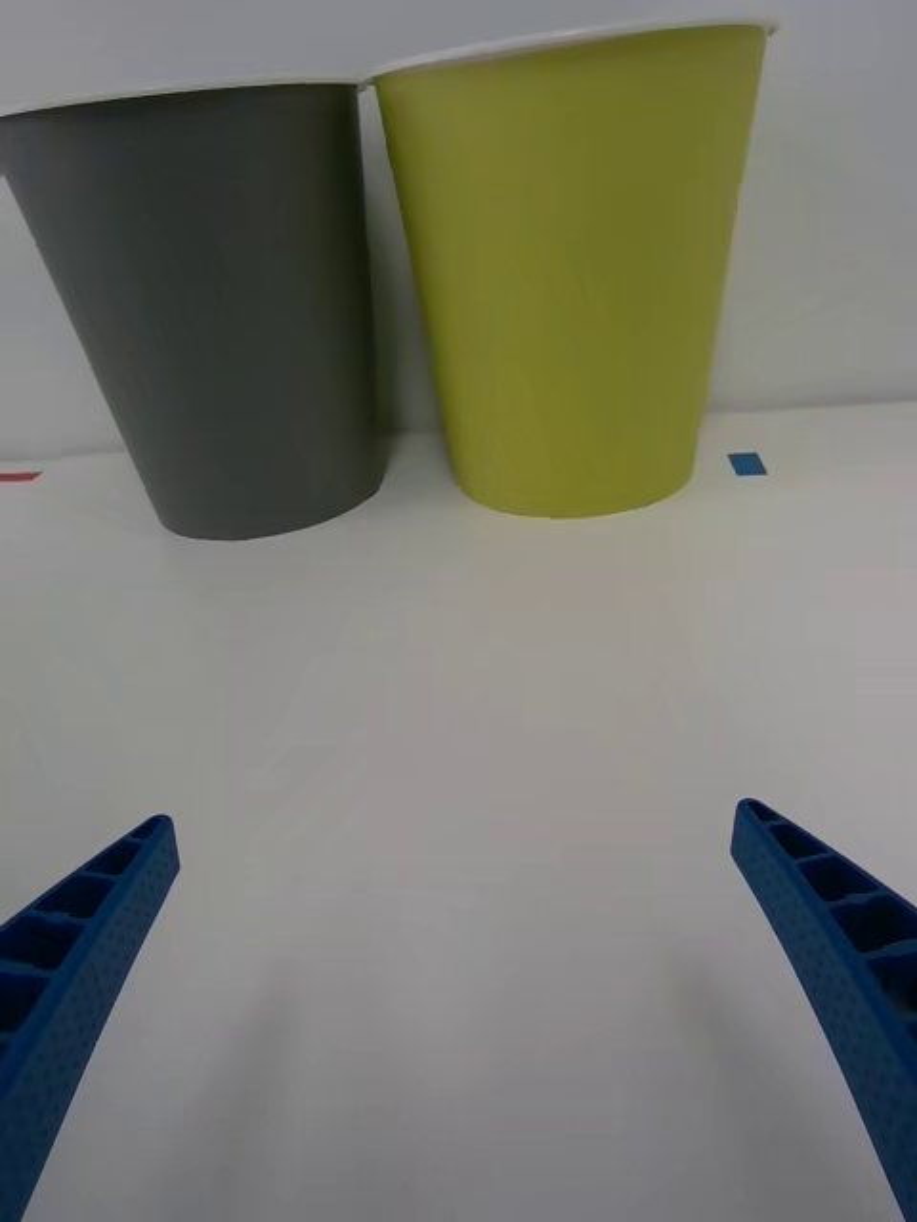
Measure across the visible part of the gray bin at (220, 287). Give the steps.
Actual size ~ 23.0 cm
Opposite edges: (176, 94), (209, 538)
Apparent size = sqrt((209 - 176)**2 + (538 - 94)**2) = 445 px
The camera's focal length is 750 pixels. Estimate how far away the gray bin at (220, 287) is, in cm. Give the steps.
Distance from the camera = focal length * actual size / apparent size = 750 * 23.0 / 445 = 38.8 cm
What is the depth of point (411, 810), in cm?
26.3
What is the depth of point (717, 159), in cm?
35.0
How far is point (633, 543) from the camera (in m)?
0.41
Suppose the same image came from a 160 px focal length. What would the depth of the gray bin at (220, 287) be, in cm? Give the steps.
Distance from the camera = focal length * actual size / apparent size = 160 * 23.0 / 445 = 8.3 cm
